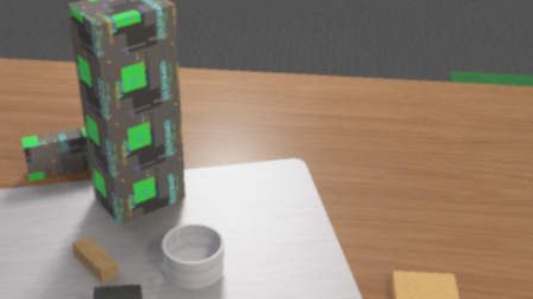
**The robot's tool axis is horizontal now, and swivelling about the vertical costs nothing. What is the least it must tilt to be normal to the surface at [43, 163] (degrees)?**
0°.

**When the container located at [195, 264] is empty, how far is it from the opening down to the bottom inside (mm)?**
30 millimetres.

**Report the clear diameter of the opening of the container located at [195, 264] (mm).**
55 millimetres.

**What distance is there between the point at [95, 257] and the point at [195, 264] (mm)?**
106 millimetres.

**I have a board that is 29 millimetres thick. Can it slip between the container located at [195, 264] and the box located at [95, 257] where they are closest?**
Yes.

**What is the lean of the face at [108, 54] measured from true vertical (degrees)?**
0°.

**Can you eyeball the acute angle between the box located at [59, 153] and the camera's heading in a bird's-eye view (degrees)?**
69°.

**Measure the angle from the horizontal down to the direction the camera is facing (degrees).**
34°.

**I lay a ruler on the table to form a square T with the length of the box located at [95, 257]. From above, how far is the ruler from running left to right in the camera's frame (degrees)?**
43°.

